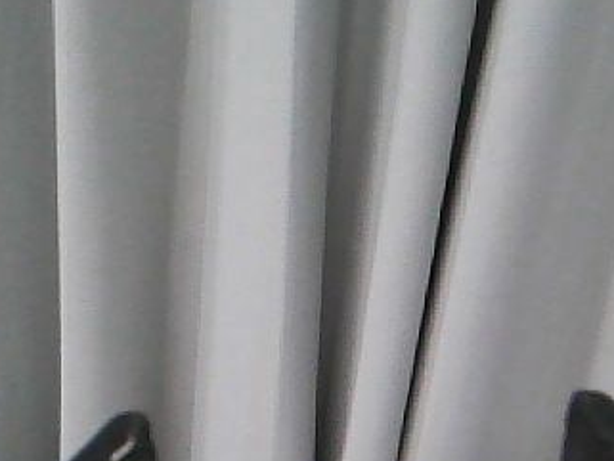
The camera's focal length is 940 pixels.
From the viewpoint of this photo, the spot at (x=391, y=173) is 579 millimeters away.
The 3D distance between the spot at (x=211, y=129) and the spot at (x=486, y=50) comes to 180 millimeters.
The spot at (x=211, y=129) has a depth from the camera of 605 millimeters.
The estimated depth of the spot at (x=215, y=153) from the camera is 607 millimeters.
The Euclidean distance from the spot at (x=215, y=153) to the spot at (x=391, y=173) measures 115 millimeters.
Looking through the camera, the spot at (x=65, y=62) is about 574 millimeters away.
